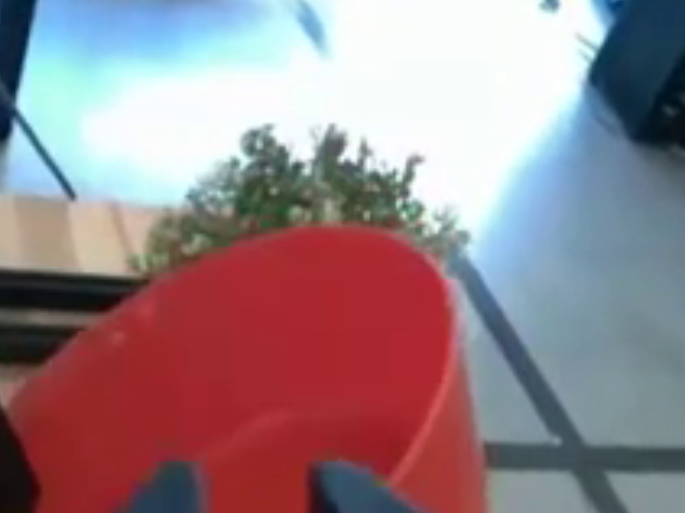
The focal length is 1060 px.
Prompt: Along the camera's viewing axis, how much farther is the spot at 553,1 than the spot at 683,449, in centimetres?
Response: 218 cm

